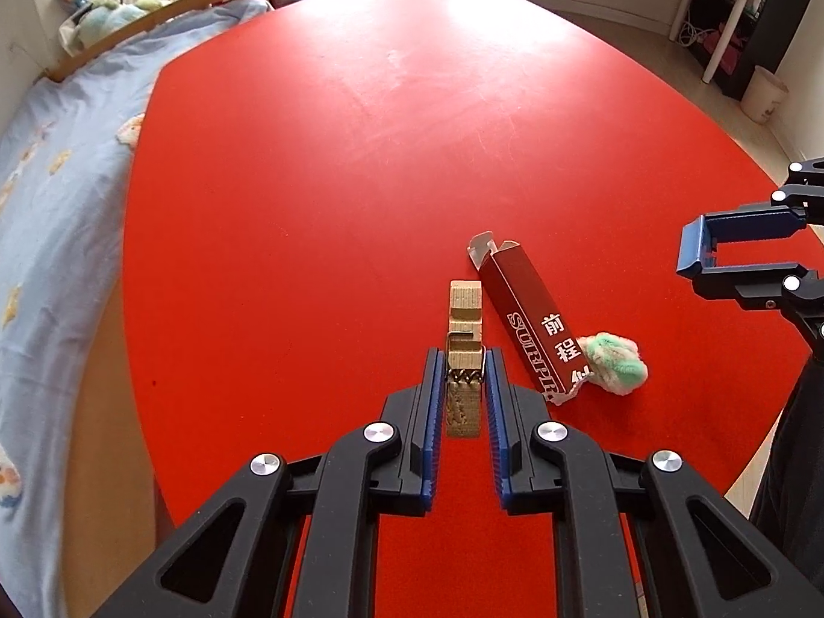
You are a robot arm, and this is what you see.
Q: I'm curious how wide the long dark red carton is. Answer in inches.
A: The long dark red carton: about 1.0 inches.
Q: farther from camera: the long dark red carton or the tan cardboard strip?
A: Probably the long dark red carton.
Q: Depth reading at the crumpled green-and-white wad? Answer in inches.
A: Approximately 6.1 inches.
